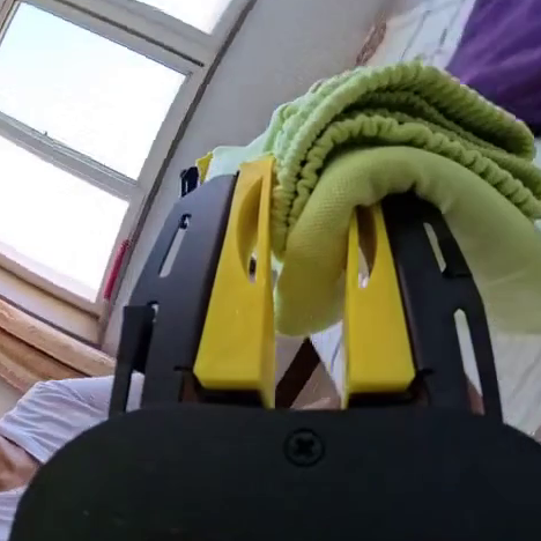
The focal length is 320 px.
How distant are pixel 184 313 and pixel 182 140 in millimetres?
1350

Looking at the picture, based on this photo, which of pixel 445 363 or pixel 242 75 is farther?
pixel 242 75

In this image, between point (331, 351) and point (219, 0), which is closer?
point (331, 351)

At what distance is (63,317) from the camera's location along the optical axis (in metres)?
1.48

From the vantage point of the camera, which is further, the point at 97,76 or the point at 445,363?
the point at 97,76

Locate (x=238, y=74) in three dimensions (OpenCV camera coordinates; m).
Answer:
(-0.150, -0.789, 1.165)

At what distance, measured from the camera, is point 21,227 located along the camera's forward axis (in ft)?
4.86

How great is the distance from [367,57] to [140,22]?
107.2 centimetres

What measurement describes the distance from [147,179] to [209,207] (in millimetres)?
1399

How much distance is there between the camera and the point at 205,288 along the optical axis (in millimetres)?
81

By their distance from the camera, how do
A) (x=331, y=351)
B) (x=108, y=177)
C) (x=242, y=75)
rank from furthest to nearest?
(x=108, y=177) > (x=242, y=75) > (x=331, y=351)

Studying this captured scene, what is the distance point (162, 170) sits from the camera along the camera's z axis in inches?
51.43

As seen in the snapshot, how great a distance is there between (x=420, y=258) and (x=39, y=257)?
1.98m

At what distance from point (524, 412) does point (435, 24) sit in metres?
0.84

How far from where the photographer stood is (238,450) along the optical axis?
0.171ft

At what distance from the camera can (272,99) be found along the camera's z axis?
3.998 ft

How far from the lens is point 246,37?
1.10 m

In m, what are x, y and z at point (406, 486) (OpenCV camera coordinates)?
(0.021, 0.037, 0.045)

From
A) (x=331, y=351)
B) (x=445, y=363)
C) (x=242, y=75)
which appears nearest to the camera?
(x=445, y=363)

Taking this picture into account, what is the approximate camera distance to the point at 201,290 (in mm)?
80

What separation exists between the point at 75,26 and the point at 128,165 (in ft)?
2.49

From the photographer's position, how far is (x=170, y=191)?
1346 millimetres

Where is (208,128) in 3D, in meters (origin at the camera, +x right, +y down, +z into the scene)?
(-0.270, -0.575, 1.250)
